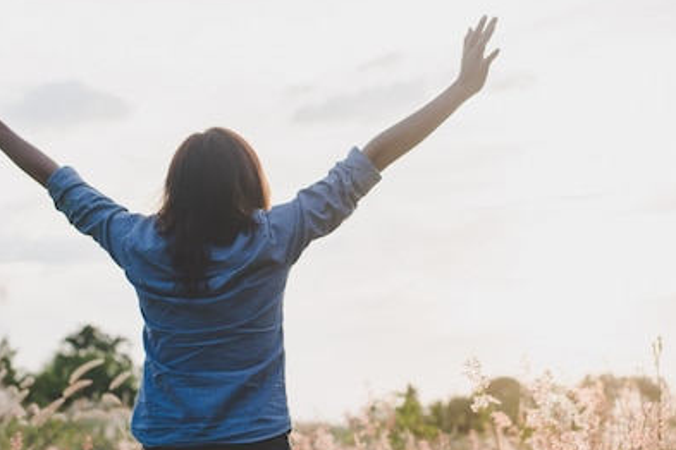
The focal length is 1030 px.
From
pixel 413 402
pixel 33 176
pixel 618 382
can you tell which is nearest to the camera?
pixel 33 176

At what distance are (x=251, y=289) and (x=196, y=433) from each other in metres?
0.46

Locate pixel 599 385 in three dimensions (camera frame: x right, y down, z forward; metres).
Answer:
(1.26, 0.77, 4.98)

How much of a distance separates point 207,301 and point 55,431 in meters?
7.35

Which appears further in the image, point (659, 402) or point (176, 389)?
point (659, 402)

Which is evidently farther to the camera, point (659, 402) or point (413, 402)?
point (413, 402)

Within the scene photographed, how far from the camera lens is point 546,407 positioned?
171 inches

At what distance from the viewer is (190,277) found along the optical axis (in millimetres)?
3099

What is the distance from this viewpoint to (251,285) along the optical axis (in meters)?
3.13

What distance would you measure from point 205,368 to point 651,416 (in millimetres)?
2540

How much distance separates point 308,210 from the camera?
326cm

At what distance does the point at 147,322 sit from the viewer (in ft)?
10.7

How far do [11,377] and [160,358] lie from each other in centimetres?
1580

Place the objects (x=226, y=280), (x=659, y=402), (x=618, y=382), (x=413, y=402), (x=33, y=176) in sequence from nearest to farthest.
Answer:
1. (x=226, y=280)
2. (x=33, y=176)
3. (x=659, y=402)
4. (x=618, y=382)
5. (x=413, y=402)

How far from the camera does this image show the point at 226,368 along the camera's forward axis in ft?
10.2

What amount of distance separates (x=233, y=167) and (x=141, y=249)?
1.27 ft

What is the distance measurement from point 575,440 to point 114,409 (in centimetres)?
539

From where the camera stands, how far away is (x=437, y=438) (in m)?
10.4

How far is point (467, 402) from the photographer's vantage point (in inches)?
532

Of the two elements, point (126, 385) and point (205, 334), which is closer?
point (205, 334)

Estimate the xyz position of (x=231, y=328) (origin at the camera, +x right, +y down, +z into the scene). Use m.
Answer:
(-0.33, 0.32, 3.12)

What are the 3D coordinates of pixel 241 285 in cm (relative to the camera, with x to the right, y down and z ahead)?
(-29, 19, 312)

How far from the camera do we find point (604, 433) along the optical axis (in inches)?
197
